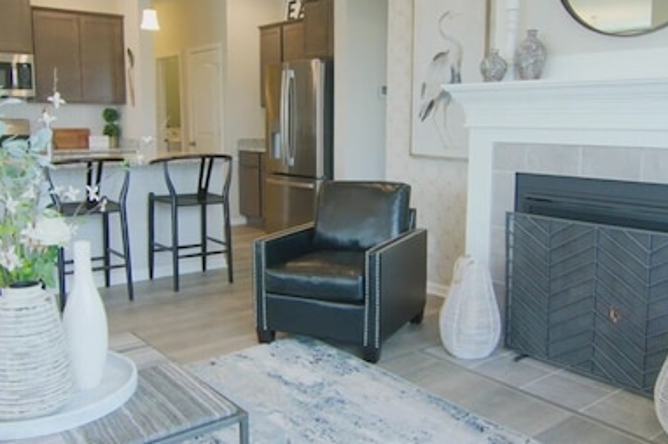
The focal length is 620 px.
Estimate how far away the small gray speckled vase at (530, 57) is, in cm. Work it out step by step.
Edge pixels: (534, 29), (526, 80)
Real span ~ 26.0 cm
Span in the image = sqrt((534 - 526)**2 + (80 - 29)**2) = 52 px
Distance from the camera = focal length * real span / span in the image = 620 * 26.0 / 52 = 310.0 cm
